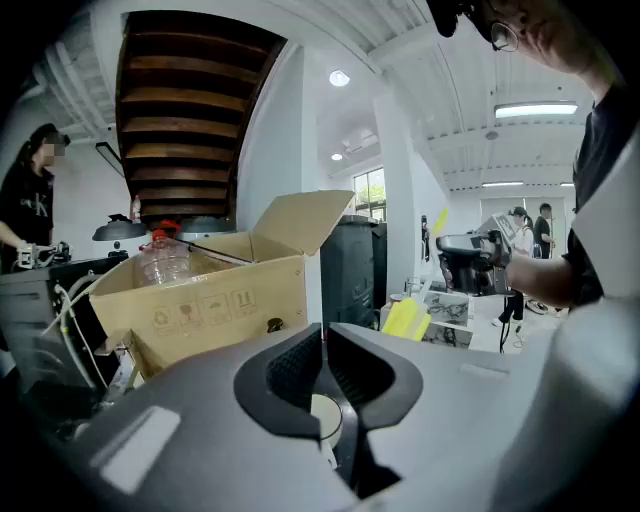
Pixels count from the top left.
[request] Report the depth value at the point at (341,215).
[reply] 436 millimeters
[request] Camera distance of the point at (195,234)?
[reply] 945 millimeters
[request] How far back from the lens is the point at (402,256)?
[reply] 1144 millimeters
